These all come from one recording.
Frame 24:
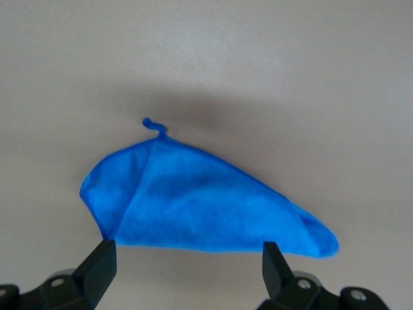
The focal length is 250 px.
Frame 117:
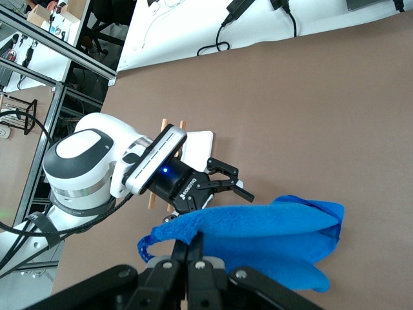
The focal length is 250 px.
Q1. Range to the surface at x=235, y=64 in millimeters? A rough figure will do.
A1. 774 mm

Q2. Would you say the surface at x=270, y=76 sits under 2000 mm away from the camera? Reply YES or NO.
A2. YES

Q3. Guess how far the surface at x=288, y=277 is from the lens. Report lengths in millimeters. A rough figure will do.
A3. 183 mm

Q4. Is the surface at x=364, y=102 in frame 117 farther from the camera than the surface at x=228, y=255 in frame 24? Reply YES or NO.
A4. YES

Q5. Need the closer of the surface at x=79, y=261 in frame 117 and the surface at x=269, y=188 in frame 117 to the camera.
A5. the surface at x=269, y=188 in frame 117

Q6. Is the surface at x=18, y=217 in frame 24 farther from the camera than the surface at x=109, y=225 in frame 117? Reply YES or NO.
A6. NO

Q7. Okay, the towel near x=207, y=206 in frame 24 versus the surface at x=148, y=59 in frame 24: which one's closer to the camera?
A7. the surface at x=148, y=59 in frame 24

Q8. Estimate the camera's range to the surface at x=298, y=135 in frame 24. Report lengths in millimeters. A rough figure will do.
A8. 305 mm

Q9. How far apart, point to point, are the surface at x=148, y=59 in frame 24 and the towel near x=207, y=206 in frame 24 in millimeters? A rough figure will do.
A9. 191 mm

